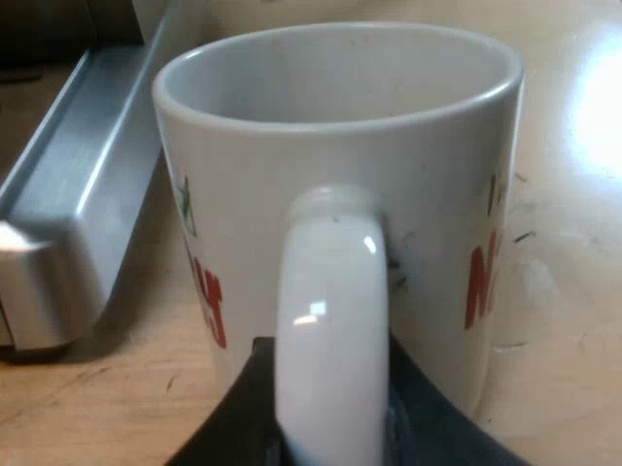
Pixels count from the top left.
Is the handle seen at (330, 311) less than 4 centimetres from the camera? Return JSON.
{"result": false}
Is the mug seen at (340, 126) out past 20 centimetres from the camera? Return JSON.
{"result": false}
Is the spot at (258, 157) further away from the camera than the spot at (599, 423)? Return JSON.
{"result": false}
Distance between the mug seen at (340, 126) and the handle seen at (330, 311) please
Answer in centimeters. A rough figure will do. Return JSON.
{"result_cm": 4}
